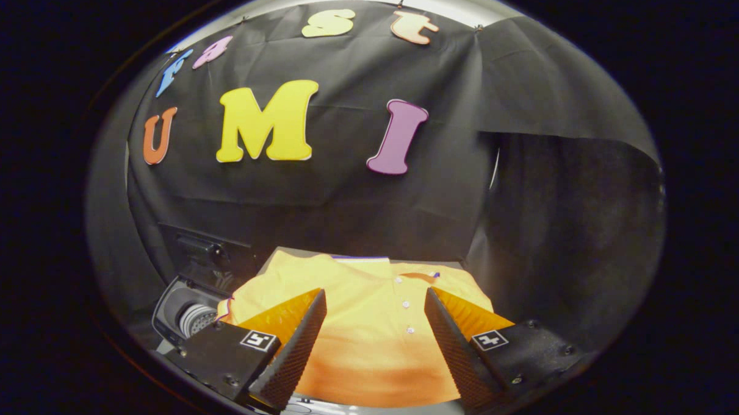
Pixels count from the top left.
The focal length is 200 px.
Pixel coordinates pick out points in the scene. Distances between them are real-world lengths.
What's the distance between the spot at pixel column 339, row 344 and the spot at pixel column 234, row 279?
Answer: 35.7 centimeters.
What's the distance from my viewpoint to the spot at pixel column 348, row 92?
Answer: 50.3 centimeters.
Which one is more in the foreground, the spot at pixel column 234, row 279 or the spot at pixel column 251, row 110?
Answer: The spot at pixel column 234, row 279.
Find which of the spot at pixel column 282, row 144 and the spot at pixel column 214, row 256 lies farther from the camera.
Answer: The spot at pixel column 282, row 144.
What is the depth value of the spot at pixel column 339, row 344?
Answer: 14.2 centimeters.
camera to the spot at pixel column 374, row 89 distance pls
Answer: 50.8 centimeters.
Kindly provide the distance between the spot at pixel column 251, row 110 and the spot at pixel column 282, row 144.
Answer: 18.9 centimeters.
